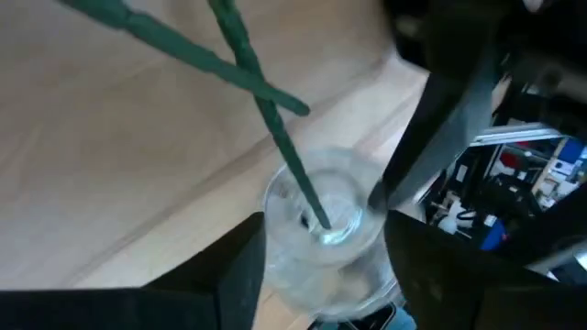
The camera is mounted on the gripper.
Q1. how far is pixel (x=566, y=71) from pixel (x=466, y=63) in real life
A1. 0.036 m

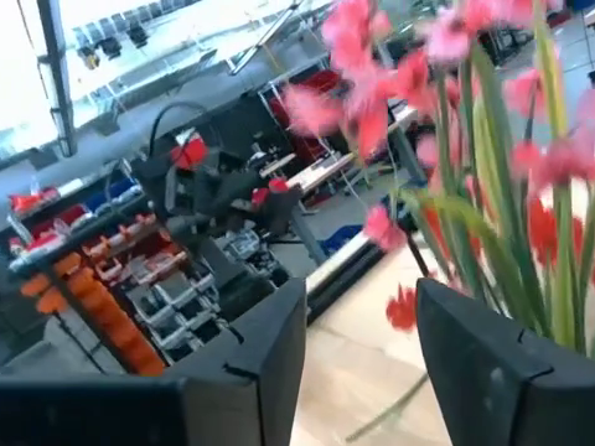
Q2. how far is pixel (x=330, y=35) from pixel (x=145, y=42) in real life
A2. 4.928 m

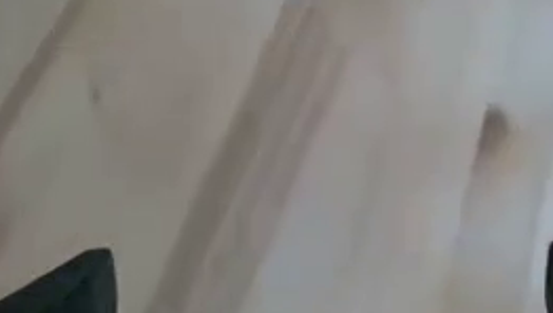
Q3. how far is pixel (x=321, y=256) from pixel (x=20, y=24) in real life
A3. 0.095 m

